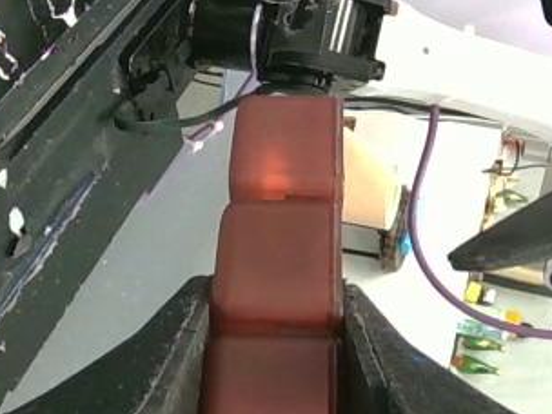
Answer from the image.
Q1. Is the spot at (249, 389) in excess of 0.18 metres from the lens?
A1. Nope.

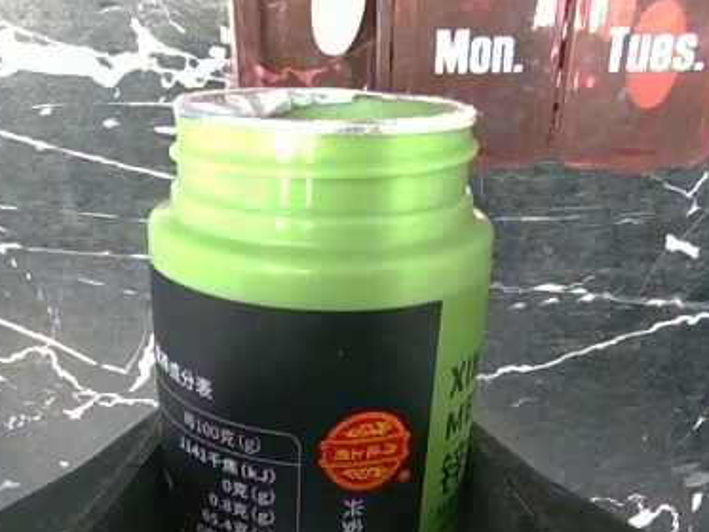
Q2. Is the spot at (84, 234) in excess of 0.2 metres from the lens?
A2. Nope.

